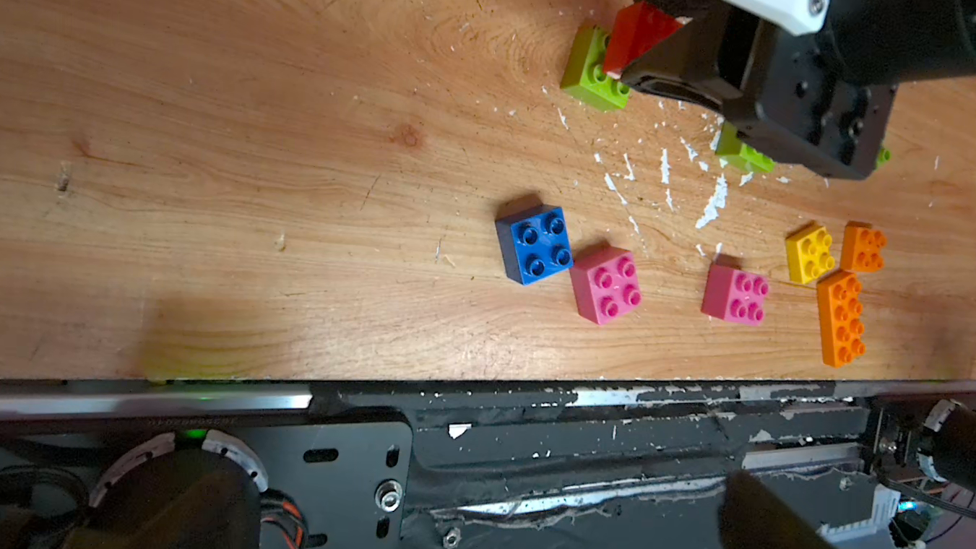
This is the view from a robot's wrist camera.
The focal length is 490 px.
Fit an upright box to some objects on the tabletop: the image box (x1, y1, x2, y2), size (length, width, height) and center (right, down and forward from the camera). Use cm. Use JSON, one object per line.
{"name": "blue toy brick", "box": [496, 205, 574, 285], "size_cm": [3.4, 3.3, 2.3], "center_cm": [2.3, -1.8, 25.9]}
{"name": "pink toy brick", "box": [570, 247, 642, 325], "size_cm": [3.3, 3.2, 2.3], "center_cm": [6.5, 0.2, 28.2]}

